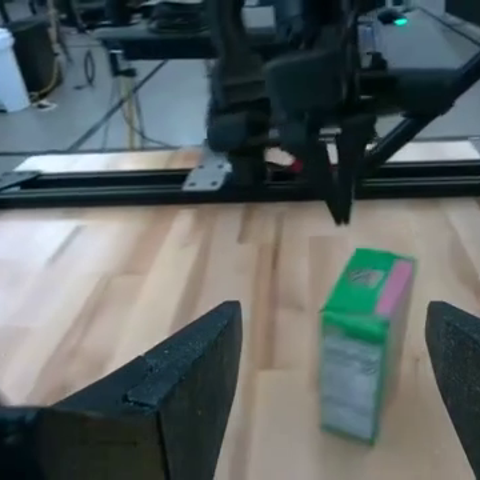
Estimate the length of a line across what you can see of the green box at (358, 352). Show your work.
Real span ≈ 13.4 cm
Edges: (345, 434), (375, 249)
Span in the image = √((375 - 345)² + (434 - 249)²) = 187 px
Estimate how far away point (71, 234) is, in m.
0.547
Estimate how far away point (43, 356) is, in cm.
38.6
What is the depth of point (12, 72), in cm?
338.4
